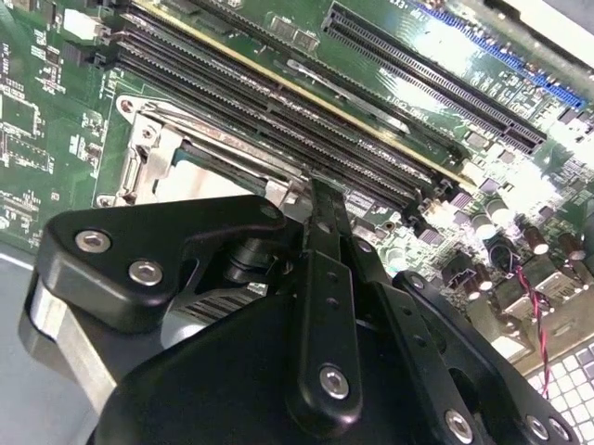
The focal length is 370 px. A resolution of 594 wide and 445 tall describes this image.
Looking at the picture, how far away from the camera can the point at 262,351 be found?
0.071 metres

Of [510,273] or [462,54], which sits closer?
[462,54]

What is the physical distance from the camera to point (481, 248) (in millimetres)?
176

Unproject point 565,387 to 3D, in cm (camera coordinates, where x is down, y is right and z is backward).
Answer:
(7.0, 11.3, -15.2)

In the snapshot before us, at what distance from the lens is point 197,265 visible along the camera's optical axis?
0.093 metres

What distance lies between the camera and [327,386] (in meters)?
0.061

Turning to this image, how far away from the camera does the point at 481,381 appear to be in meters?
0.092

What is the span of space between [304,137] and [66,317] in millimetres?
109

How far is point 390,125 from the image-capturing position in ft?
0.443

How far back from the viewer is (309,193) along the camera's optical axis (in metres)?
0.153

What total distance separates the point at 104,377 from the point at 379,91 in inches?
4.99

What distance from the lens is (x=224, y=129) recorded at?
0.156 meters

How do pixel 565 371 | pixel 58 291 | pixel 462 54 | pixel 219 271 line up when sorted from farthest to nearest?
1. pixel 565 371
2. pixel 462 54
3. pixel 219 271
4. pixel 58 291

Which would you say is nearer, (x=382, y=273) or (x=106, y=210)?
(x=106, y=210)

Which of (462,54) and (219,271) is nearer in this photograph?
(219,271)

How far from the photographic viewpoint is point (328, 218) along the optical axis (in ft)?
0.429

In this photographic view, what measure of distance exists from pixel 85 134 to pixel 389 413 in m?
0.166

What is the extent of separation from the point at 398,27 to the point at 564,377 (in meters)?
0.157

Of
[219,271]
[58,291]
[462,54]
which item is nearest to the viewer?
[58,291]

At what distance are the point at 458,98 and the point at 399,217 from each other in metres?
0.059

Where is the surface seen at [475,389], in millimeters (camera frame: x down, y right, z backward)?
(43, 46, -93)

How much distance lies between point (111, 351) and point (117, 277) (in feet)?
0.043

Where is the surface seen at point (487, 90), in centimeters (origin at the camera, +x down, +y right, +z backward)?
(-4.8, 7.1, -13.5)
